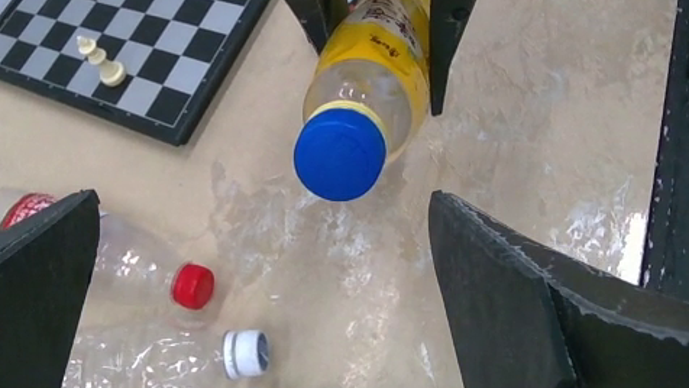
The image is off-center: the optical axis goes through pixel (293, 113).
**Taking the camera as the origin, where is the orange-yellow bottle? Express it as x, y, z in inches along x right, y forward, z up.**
(1.0, 7.9, 0.1)

